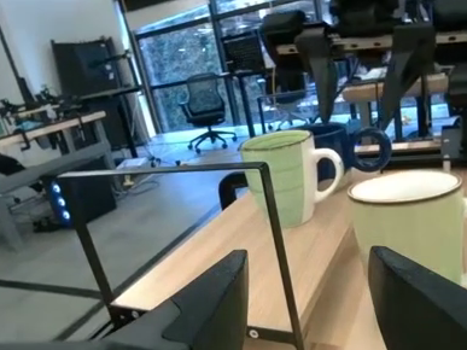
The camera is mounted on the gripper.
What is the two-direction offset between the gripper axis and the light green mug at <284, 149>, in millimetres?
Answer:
Right: 4 mm; down: 43 mm
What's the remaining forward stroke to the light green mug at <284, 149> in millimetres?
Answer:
Approx. 332 mm
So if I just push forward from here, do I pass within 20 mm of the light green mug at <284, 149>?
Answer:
No
